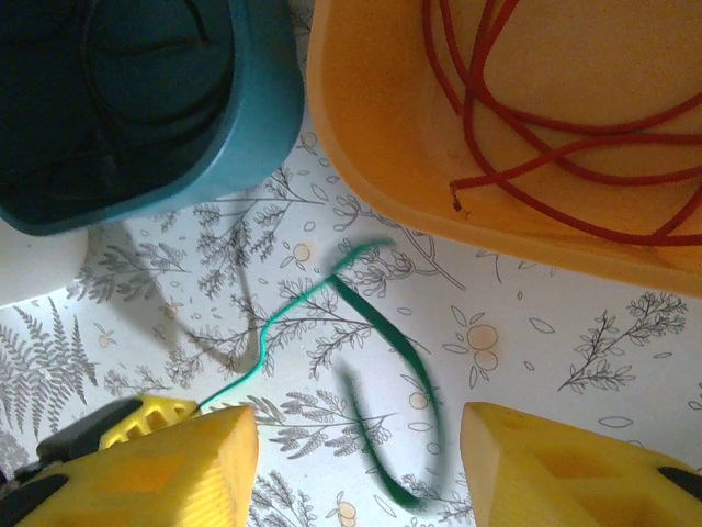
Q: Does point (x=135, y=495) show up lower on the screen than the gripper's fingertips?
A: yes
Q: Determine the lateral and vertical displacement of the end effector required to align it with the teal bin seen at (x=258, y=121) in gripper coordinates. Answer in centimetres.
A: 3.6 to the left, then 5.2 up
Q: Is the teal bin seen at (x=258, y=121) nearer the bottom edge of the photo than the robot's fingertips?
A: no
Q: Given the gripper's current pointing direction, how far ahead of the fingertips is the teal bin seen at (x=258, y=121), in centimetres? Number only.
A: 9.7
